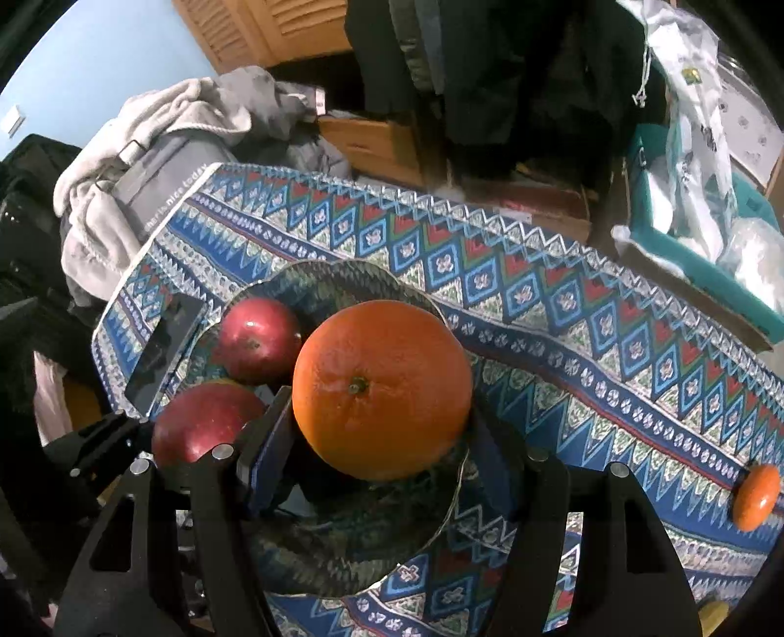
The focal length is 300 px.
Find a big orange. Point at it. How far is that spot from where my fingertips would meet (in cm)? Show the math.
Where the fingertips would meet: at (381, 400), depth ≈ 12.9 cm
Big orange: at (382, 377), depth ≈ 8.8 cm
Ahead = object depth - fingertip depth = 8.8 - 12.9 = -4.1 cm
Right of the fingertips ≈ 0.0 cm
Down from the fingertips ≈ -1.9 cm
Total distance = √(ahead² + right² + down²) = √((-4.1)² + 0.0² + (-1.9)²) = 4.5 cm
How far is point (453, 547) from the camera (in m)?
0.141
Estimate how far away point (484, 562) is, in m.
0.133
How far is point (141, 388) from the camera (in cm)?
27.8
